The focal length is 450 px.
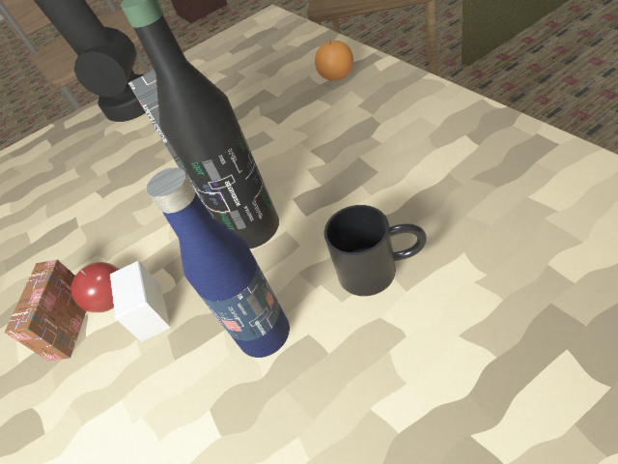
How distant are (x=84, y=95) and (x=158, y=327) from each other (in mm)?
2506

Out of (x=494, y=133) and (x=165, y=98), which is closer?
(x=165, y=98)

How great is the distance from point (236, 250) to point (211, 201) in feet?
0.519

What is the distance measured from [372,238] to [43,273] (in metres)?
0.386

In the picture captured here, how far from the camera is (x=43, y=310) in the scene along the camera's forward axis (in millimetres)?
505

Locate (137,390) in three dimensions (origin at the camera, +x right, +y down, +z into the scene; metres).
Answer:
(-0.185, 0.170, 0.486)

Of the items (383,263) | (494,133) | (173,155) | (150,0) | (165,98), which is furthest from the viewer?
(494,133)

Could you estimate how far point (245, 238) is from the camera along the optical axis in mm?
563

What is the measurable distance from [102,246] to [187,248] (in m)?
0.352

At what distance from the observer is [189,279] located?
381 mm

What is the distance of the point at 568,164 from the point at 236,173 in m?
0.399

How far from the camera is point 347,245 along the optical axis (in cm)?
52.0

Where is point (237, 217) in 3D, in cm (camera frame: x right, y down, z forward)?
(-8.5, -1.8, 53.3)

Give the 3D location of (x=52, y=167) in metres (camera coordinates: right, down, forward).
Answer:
(-0.467, -0.117, 0.819)

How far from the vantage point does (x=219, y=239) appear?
0.363 metres

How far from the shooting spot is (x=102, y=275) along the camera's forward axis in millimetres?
536

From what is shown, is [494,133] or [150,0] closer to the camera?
[150,0]

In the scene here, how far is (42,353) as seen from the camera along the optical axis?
52.2cm

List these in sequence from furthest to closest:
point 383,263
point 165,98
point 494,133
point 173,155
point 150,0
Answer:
point 494,133 → point 173,155 → point 383,263 → point 165,98 → point 150,0

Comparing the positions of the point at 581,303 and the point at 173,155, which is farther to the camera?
the point at 173,155

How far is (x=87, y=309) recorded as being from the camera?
0.539 meters

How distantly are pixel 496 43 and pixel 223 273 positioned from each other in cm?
196.0

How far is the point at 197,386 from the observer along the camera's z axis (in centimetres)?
47.2
